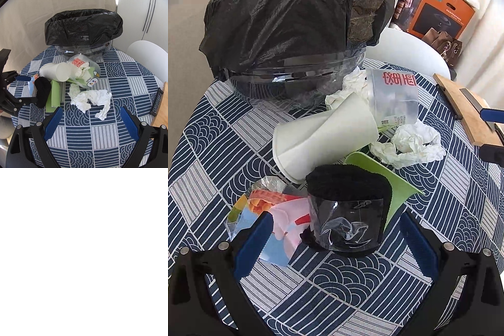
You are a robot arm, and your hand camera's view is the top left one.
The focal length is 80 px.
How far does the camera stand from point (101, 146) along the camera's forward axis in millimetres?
165

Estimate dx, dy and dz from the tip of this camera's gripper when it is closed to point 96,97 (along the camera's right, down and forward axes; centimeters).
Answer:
(2.4, -0.2, 9.6)

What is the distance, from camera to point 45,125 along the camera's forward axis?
7.1cm

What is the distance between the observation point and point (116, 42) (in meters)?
1.24

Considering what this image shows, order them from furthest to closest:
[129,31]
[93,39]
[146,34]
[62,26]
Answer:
[129,31]
[146,34]
[93,39]
[62,26]

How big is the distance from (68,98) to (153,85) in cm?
33.0

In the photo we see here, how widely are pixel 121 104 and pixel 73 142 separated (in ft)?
0.59

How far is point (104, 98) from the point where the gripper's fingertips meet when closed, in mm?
92

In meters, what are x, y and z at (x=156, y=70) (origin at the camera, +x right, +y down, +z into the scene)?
(0.406, -0.082, 0.307)

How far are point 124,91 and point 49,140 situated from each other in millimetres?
288

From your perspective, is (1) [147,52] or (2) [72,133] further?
(1) [147,52]

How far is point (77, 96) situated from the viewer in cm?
20.2

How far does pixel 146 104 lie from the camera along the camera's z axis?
0.654ft

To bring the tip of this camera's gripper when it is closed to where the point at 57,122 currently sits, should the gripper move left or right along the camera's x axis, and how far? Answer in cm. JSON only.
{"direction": "left", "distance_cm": 4.8}

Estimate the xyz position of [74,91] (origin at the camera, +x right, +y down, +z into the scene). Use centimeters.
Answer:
(-3.0, 2.1, 23.4)

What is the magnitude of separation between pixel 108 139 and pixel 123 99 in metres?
0.13

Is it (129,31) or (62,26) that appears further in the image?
(129,31)

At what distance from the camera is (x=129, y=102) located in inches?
8.40

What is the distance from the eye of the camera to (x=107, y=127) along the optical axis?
0.19 metres

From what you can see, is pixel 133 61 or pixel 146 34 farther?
pixel 146 34

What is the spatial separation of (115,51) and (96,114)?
0.29 metres

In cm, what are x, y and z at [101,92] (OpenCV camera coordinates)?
(5.2, 2.5, 23.3)

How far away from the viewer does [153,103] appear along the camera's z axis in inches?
7.60

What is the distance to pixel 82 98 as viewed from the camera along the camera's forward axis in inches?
7.56

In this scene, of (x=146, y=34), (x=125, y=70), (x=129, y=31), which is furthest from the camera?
(x=129, y=31)

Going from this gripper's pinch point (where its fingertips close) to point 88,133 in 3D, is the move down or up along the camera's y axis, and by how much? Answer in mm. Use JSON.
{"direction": "down", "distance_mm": 96}

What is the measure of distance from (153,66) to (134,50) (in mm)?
145
